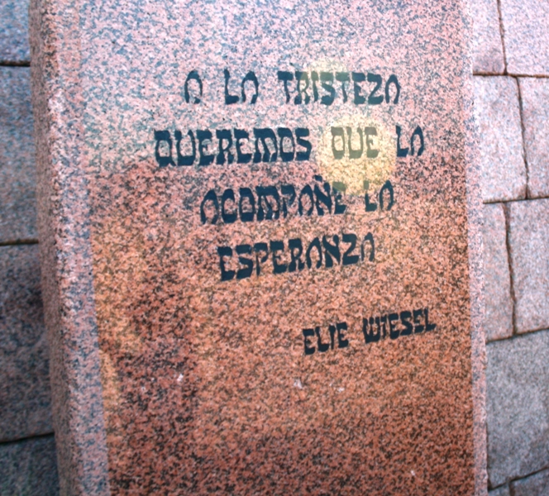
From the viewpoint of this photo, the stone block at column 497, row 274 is 1.3 m away.
